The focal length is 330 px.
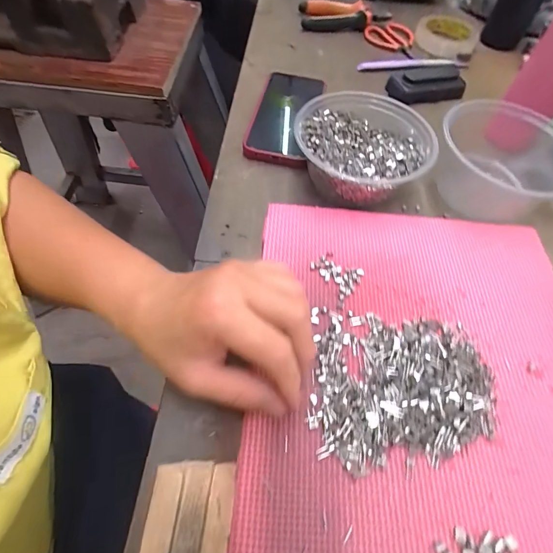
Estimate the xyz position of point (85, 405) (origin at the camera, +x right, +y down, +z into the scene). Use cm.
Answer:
(-22.3, 15.0, 39.7)

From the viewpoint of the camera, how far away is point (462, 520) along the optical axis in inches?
7.94

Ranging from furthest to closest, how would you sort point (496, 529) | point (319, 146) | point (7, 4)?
point (7, 4), point (319, 146), point (496, 529)

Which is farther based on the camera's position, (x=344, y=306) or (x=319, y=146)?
(x=319, y=146)

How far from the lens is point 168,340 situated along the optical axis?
0.621 feet

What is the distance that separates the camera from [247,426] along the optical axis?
0.733 feet

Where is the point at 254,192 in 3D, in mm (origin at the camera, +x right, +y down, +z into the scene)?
(-23, -91, 356)

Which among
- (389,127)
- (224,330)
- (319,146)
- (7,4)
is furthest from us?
(7,4)

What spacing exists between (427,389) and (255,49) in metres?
0.53

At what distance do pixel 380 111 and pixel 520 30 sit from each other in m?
0.44

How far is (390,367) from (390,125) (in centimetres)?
25.9

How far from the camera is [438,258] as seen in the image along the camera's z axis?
30.2 cm

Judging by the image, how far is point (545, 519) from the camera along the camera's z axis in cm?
20.5

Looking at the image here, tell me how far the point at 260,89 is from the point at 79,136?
0.79 metres

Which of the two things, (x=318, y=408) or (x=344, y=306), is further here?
(x=344, y=306)

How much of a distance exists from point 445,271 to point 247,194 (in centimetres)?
21.0

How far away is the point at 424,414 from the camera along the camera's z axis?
22.0 cm

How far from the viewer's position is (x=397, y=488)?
210 millimetres

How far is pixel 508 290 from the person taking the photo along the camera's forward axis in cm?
28.6

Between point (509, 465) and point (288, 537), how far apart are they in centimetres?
15.2

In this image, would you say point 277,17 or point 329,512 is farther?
point 277,17

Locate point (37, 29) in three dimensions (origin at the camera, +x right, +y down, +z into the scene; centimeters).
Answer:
(-35.5, -36.8, 49.4)

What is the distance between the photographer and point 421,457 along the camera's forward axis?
0.22m
